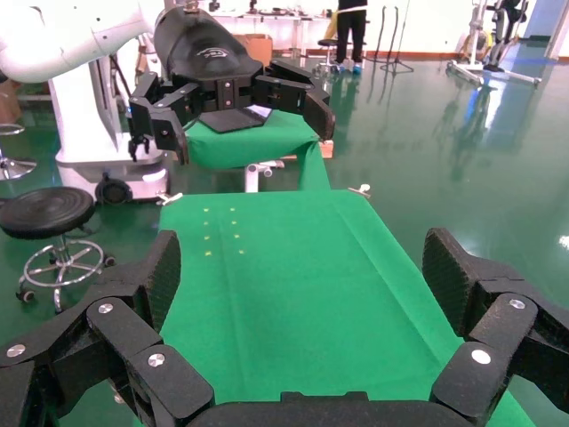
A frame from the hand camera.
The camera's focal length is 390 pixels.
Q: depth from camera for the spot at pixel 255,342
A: Depth: 62.4 cm.
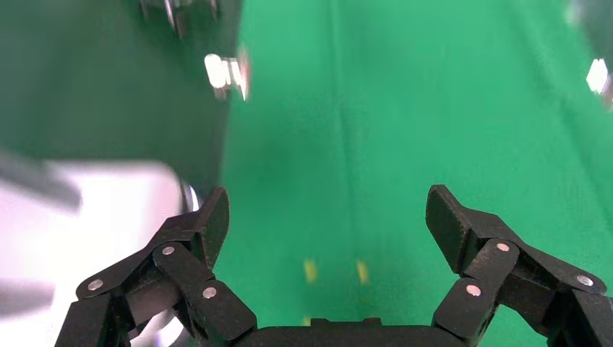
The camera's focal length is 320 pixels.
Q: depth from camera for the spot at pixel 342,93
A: Depth: 45.0 cm.
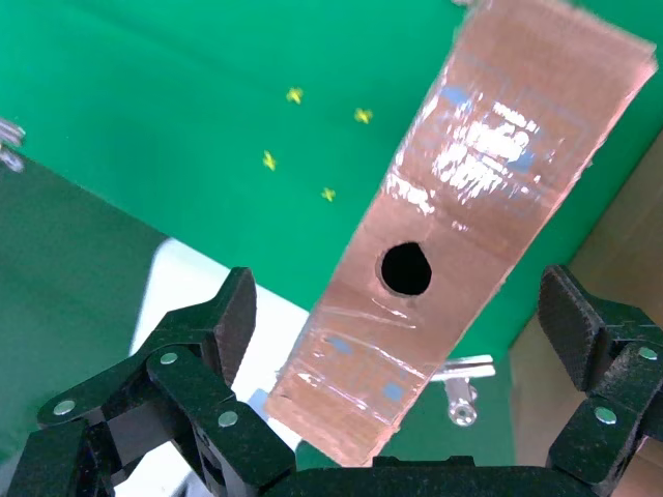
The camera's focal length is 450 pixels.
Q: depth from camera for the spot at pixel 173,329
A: Depth: 11.7 cm.
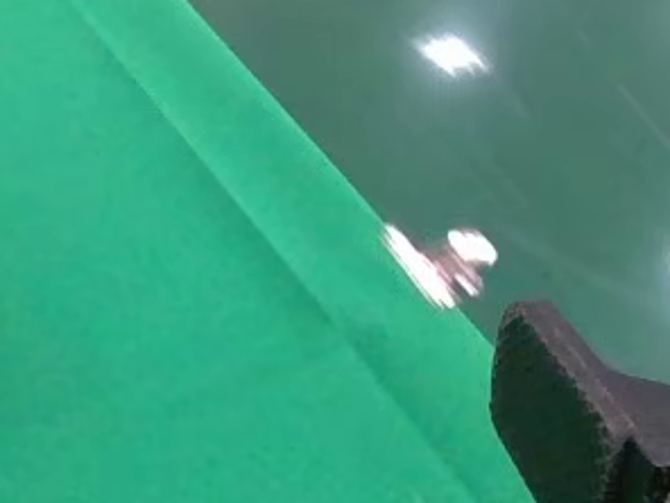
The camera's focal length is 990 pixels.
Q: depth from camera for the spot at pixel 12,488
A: Depth: 52.2 cm.
